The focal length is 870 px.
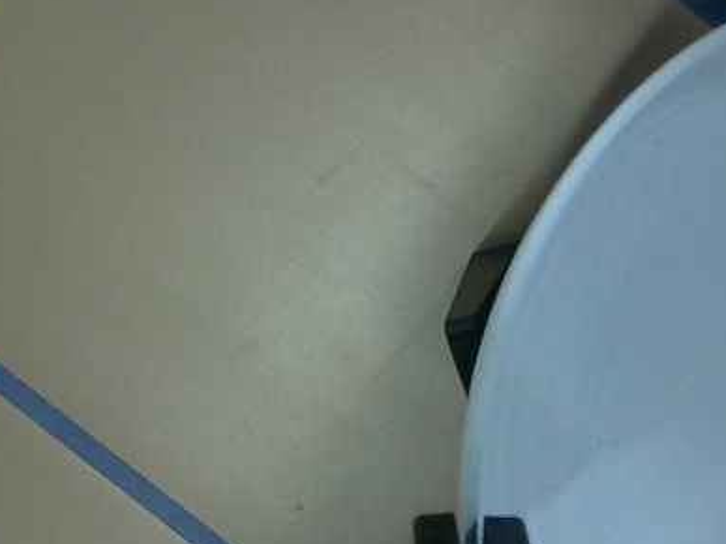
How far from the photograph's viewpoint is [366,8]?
0.822ft

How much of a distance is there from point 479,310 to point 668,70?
0.212ft

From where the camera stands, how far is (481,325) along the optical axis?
190mm

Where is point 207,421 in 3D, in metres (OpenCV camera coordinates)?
(-0.052, 0.050, 0.292)

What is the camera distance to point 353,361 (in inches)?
10.92

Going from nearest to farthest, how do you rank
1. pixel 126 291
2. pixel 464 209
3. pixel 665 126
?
pixel 665 126
pixel 464 209
pixel 126 291

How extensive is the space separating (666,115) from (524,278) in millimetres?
45

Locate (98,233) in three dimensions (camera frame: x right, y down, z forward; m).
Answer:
(-0.085, -0.012, 0.284)

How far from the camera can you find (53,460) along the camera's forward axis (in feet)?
1.01

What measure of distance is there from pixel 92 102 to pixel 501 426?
16.8 centimetres

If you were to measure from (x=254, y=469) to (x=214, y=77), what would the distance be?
0.13 meters

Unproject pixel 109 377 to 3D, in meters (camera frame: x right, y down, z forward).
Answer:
(-0.085, 0.035, 0.296)

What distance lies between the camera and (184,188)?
0.27 metres

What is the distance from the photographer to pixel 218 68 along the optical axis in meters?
0.26

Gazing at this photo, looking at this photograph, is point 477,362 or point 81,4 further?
point 81,4

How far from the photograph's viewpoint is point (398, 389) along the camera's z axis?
0.908ft

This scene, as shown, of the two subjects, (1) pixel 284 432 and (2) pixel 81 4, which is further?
(1) pixel 284 432

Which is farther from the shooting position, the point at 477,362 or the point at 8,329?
the point at 8,329

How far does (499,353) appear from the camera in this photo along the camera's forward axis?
0.18 meters

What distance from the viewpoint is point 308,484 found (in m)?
0.29

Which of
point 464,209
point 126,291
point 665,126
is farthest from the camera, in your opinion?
point 126,291

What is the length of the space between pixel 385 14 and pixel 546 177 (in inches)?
2.62
